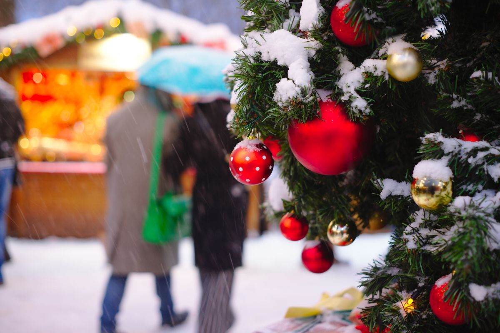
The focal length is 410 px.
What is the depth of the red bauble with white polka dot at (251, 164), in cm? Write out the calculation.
Edge pixels: (254, 137), (254, 185)
True size ≈ 11.5 cm
Size in pixels = 185 - 137 = 48 px
Depth = focal length · true size / size in pixels = 410 · 11.5 / 48 = 98.2 cm
